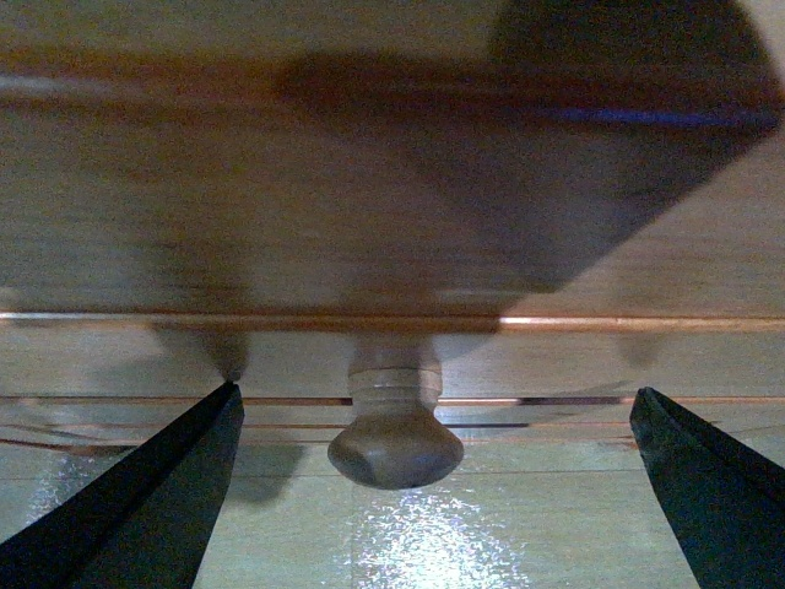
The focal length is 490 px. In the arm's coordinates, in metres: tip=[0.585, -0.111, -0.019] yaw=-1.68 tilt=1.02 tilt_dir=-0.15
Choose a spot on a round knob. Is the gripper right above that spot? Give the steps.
Round knob: at (395, 432)
Where the gripper would land: (434, 404)
Error right in the image ≈ -0.008 m
Error up in the image ≈ -0.007 m
Image right, in the arm's axes = (cos(yaw), sin(yaw)) = (cos(-1.68), sin(-1.68)) = (-0.109, -0.994)
Image up, in the arm's axes = (-sin(yaw), cos(yaw)) = (0.994, -0.109)
Move = error right × image right + error up × image up = -0.008 × (-0.109, -0.994) + (-0.007) × (0.994, -0.109) = (-0.006, 0.009) m
Target = tip + move = (0.585, -0.111) + (-0.006, 0.009) = (0.579, -0.102) m
Length of the move = √((-0.006)² + 0.009²) = 0.011 m
Lined up (within 0.02 m)? 0.011 < 0.02, so yes
